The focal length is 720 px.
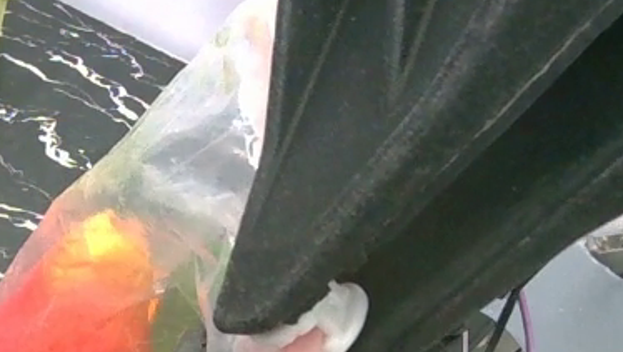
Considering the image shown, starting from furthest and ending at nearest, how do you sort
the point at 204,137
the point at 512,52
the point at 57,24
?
the point at 57,24 > the point at 204,137 > the point at 512,52

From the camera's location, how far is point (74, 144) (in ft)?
1.981

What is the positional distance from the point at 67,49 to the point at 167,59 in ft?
0.376

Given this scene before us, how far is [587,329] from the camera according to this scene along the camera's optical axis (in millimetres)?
735

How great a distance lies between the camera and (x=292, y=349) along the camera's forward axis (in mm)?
97

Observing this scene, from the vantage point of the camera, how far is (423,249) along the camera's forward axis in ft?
0.332

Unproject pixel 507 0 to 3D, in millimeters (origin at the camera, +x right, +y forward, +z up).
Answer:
(20, 79, 18)

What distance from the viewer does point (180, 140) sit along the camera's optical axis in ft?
0.471

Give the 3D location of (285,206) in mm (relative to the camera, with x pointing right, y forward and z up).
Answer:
(-4, 95, -4)

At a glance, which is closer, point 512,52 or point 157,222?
point 512,52

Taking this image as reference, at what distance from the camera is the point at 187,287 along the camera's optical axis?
14.2cm

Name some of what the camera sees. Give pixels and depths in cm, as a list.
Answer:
- smooth red fruit (69, 324): 17.2 cm

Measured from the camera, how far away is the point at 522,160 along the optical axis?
9.8 centimetres

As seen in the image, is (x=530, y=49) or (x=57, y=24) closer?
(x=530, y=49)

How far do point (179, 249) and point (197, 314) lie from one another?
14 millimetres

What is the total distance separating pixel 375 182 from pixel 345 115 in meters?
0.014

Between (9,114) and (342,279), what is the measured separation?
0.561 metres

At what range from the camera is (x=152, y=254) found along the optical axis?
5.91 inches
